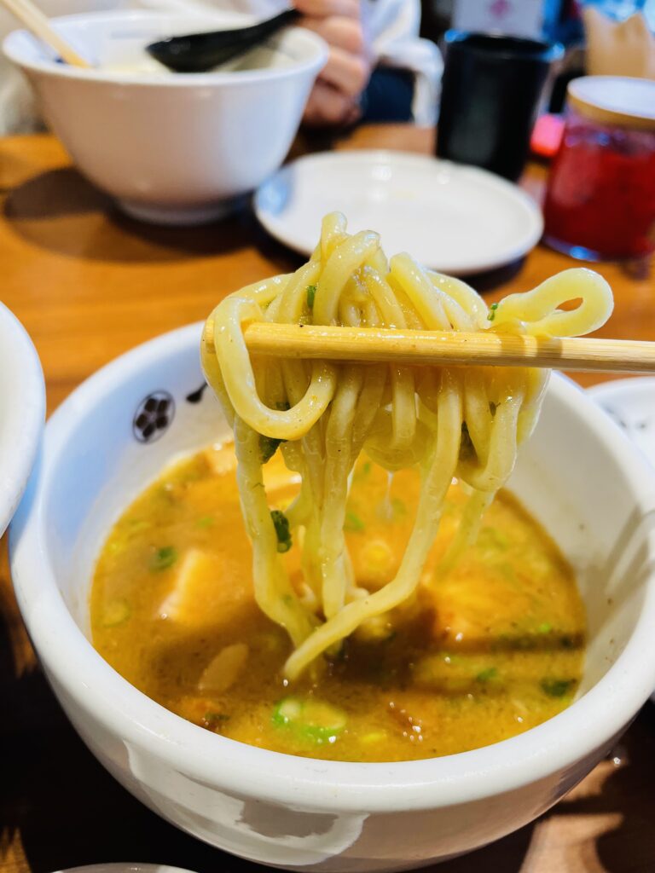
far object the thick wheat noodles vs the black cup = the black cup
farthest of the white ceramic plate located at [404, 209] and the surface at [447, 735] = the white ceramic plate located at [404, 209]
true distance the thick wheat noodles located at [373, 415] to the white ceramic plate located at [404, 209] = 26 centimetres
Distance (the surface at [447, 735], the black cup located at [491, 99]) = 34 centimetres
